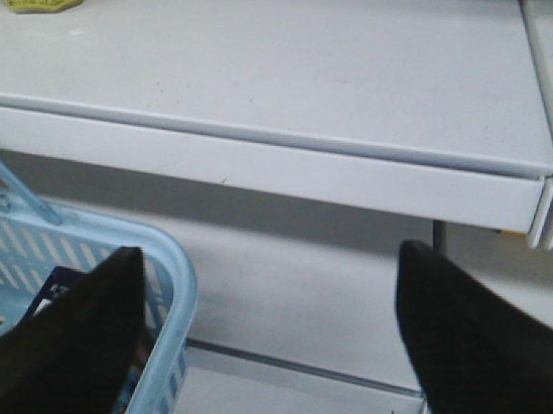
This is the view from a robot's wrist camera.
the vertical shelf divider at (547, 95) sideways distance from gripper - 151 millimeters right
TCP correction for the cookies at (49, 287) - 150 millimeters left and 137 millimeters down
